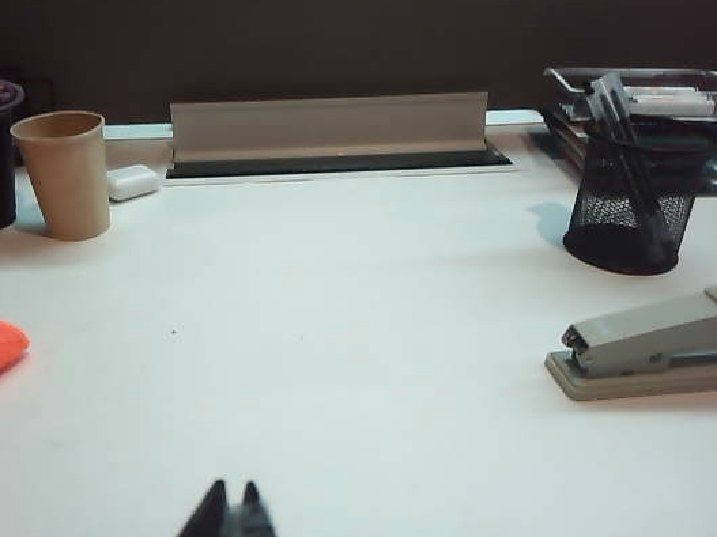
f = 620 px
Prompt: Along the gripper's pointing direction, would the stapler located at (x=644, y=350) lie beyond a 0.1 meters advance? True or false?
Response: true

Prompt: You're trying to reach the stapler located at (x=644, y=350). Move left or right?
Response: right

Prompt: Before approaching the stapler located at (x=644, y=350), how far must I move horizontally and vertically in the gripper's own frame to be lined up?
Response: 0.203 meters right / 0.134 meters down

